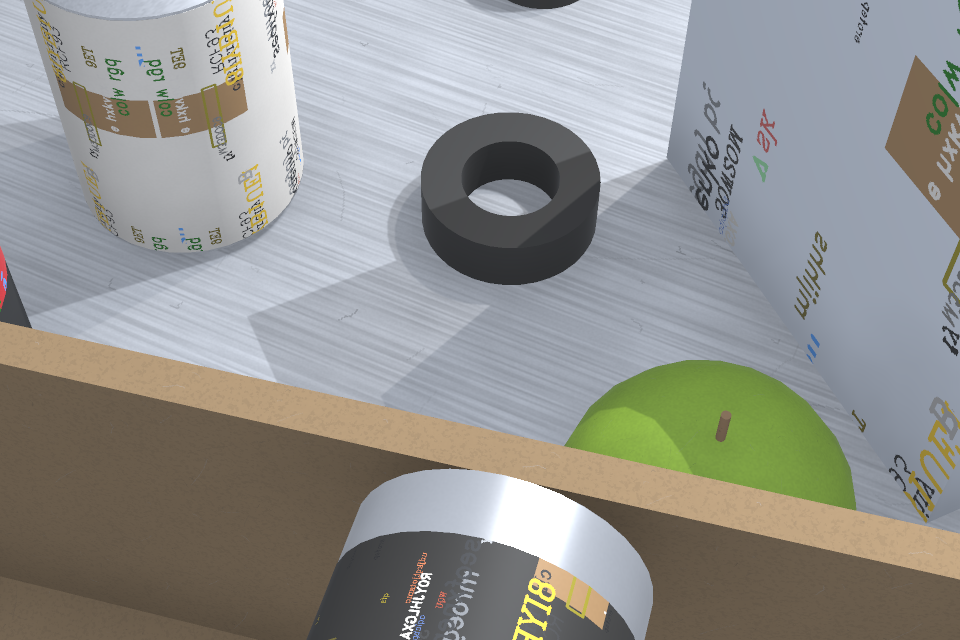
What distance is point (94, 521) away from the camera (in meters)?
0.379

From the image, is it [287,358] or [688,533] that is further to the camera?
[287,358]

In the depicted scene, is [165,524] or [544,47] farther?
[544,47]

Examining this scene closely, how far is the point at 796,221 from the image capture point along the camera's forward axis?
1.477ft

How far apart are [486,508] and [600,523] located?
2.3cm

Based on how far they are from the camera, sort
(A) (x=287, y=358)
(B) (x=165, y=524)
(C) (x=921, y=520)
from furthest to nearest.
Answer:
(A) (x=287, y=358) → (C) (x=921, y=520) → (B) (x=165, y=524)

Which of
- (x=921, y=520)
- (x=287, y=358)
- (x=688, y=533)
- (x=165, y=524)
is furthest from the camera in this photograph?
(x=287, y=358)

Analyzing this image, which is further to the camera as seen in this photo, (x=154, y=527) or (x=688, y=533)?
(x=154, y=527)

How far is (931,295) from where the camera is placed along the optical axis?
0.395 metres

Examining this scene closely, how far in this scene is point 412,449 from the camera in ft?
1.031

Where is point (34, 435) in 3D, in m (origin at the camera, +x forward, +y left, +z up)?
(0.349, 0.102, -0.027)

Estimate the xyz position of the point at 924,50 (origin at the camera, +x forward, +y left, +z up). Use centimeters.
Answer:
(36.1, -10.5, 6.4)

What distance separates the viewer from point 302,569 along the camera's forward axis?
1.217 feet

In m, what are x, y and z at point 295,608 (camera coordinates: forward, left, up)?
(0.391, 0.047, -0.074)

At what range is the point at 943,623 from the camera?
313 mm

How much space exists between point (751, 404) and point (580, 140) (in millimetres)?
151

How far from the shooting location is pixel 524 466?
12.29 inches

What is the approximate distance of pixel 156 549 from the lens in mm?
383

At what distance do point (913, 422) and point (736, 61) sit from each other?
0.117 meters

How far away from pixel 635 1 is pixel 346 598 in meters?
0.343

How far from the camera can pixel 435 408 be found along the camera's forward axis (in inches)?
18.20

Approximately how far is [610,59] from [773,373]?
0.470ft

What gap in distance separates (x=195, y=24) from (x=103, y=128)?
0.052m
